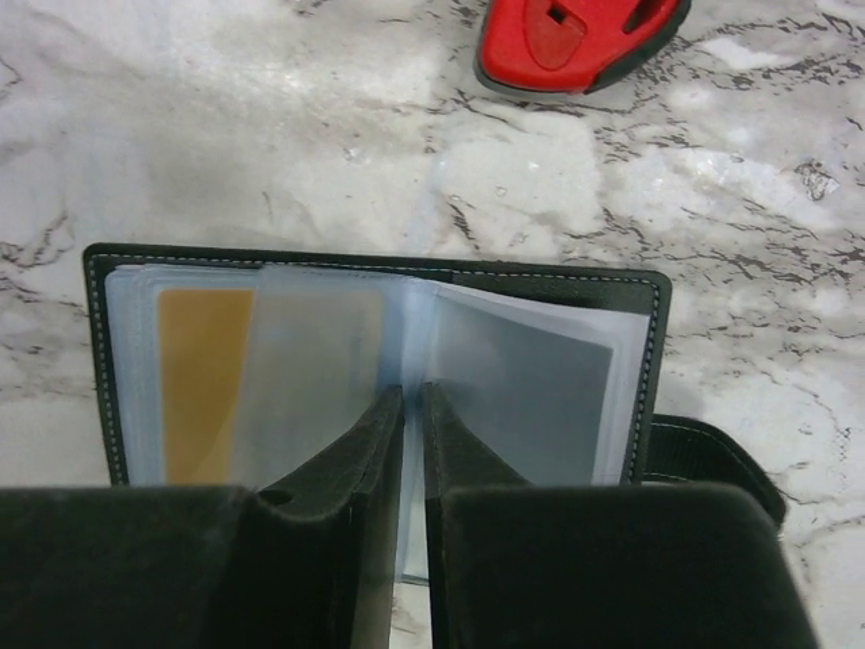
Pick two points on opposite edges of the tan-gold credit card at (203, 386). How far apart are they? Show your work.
Actual size ≈ 2.2 cm
Endpoints: (161, 386), (238, 386)
Size in pixels = 238 − 161 = 77 px
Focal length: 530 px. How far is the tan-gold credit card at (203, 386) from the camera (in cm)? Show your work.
Depth = focal length × actual size ÷ size in pixels = 530 × 2.2 ÷ 77 = 15.1 cm
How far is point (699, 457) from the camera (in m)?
0.150
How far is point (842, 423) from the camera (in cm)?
15.1
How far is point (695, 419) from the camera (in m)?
0.153
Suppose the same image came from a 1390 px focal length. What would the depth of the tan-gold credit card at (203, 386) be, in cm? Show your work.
Depth = focal length × actual size ÷ size in pixels = 1390 × 2.2 ÷ 77 = 39.7 cm
